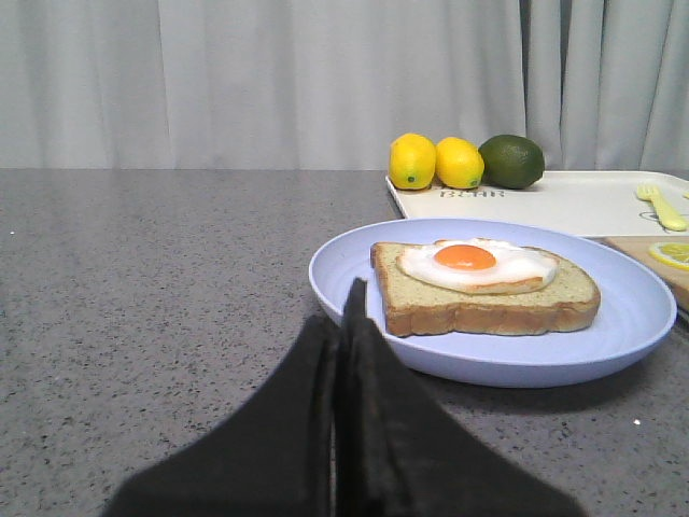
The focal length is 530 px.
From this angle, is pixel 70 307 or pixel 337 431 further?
pixel 70 307

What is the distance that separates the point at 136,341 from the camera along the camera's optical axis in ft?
1.056

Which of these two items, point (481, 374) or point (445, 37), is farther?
point (445, 37)

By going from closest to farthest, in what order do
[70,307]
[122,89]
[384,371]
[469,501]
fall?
[469,501]
[384,371]
[70,307]
[122,89]

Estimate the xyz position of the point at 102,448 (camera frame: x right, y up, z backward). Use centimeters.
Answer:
(-10.8, -9.5, -23.6)

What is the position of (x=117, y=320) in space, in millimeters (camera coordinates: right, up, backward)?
(-149, -56, -348)

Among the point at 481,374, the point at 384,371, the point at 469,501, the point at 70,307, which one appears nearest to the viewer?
the point at 469,501

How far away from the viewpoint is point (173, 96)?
741 millimetres

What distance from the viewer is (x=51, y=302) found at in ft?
1.225

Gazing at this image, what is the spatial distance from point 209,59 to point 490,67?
0.391 meters

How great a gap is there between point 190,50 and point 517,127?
1.549 ft

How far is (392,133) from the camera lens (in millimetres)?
781

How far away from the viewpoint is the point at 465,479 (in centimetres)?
6.1

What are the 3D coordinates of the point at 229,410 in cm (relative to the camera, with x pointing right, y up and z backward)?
(-5.7, -8.7, -26.1)

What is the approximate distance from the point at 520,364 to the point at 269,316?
0.171m

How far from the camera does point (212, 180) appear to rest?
0.725 metres

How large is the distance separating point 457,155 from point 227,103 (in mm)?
331

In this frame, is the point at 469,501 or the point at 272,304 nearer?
the point at 469,501

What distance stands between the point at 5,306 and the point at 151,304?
0.098m

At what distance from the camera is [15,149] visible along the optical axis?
76.0 cm

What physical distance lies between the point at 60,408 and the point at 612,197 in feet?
1.989

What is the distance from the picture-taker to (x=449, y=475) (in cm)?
6.2

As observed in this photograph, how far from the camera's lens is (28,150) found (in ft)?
2.499
